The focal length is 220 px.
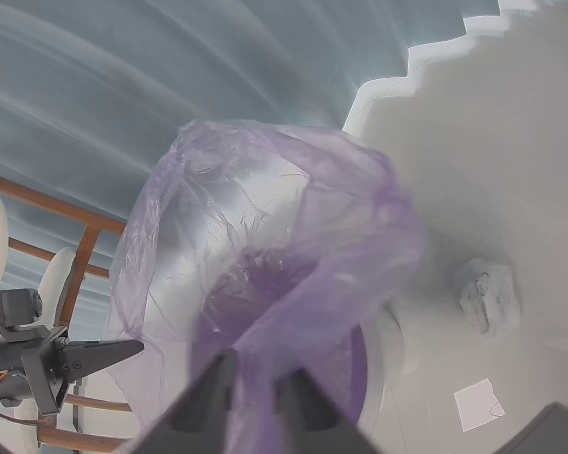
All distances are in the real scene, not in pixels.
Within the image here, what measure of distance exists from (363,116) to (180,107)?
435 mm

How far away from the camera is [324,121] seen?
0.51 m

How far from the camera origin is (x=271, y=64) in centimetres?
39.2

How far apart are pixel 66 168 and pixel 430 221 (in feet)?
2.68

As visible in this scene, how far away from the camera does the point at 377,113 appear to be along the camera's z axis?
1.589 feet

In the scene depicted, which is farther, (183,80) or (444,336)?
(183,80)

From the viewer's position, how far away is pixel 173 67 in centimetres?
33.9

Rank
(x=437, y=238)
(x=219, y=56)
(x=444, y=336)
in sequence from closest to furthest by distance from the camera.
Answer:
(x=444, y=336) < (x=437, y=238) < (x=219, y=56)

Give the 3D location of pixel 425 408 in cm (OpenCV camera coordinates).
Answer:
(21.0, 24.8, 21.7)

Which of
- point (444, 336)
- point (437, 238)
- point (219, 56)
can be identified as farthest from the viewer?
point (219, 56)

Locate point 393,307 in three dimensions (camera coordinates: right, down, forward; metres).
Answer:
(0.182, 0.127, 0.326)

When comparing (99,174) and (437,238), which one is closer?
(437,238)

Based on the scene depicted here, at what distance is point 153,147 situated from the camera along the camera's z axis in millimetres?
446

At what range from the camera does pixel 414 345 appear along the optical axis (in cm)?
27.9

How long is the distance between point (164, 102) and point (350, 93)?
1.474 ft

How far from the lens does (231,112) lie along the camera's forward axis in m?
0.45

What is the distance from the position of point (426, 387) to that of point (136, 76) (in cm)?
71.3

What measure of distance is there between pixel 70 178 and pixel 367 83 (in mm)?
833

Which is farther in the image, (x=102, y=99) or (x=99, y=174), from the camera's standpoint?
(x=99, y=174)

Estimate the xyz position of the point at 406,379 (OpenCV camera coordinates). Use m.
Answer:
(0.192, 0.222, 0.260)

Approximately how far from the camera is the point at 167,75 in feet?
1.11

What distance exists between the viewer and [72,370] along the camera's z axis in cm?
12.1

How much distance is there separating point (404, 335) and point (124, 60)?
0.67 metres
